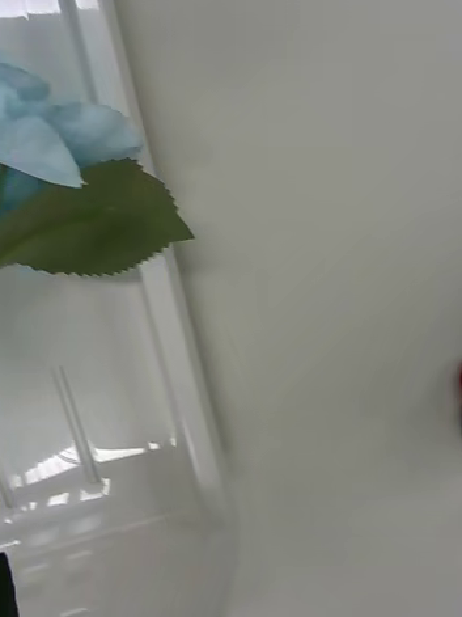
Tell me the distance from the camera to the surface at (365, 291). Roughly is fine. 31 cm
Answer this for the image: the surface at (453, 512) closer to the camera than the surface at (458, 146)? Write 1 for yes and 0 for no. 0
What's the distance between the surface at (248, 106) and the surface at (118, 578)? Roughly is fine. 26 cm
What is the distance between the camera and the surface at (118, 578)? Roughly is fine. 27 cm
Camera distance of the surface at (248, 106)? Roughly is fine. 27 cm
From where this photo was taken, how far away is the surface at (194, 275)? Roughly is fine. 29 cm
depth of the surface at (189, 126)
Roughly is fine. 27 cm
